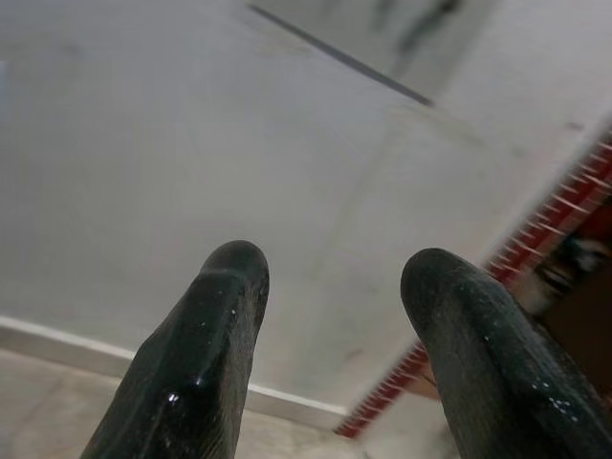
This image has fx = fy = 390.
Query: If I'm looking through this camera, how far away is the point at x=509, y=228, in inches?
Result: About 28.8 inches from the camera.
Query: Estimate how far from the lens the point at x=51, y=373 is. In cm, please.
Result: Roughly 88.7 centimeters.
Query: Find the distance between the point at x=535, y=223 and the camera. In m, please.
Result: Somewhere near 0.700 meters.
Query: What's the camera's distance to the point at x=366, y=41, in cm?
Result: Its depth is about 52.5 centimeters.
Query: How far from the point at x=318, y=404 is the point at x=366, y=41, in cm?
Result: About 88.6 centimeters apart.
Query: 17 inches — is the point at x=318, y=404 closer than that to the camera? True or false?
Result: false
